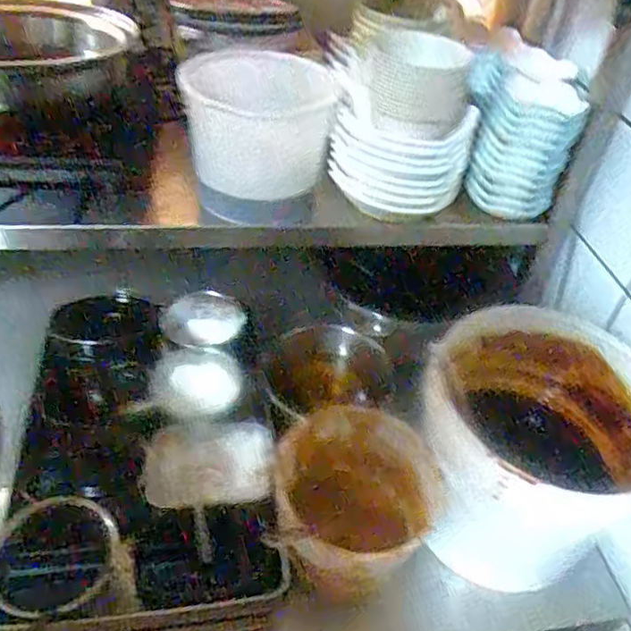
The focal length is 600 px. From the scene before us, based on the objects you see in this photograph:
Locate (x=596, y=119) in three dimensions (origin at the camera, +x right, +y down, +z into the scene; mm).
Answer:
(316, -221, 670)

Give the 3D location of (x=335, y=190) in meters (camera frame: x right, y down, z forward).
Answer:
(0.024, -0.152, 0.726)

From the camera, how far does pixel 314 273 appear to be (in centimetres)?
80.2

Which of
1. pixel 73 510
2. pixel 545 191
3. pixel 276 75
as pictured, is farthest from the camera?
pixel 276 75

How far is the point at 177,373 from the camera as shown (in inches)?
31.15

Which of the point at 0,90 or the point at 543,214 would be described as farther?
the point at 543,214

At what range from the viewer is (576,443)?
0.71 metres

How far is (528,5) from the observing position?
84.5 centimetres

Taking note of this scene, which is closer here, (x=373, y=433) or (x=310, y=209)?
(x=373, y=433)

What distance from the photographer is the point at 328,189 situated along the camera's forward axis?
72.8 centimetres

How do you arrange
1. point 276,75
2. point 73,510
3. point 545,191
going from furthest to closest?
point 276,75, point 545,191, point 73,510

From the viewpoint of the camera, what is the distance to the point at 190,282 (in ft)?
2.73

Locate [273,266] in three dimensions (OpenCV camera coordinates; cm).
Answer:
(-5.7, -6.5, 79.6)

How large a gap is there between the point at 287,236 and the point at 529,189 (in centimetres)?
29.9

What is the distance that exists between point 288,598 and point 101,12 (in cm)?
80.5

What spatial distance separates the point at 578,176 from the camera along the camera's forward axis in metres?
0.72

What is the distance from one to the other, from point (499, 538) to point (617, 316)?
295 mm

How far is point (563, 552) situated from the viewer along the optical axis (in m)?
0.68

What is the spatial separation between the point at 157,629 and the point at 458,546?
33.8cm

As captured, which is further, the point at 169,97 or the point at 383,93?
the point at 169,97

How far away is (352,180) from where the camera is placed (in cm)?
71.0

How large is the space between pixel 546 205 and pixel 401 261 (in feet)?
0.62

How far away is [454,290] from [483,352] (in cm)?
13.8
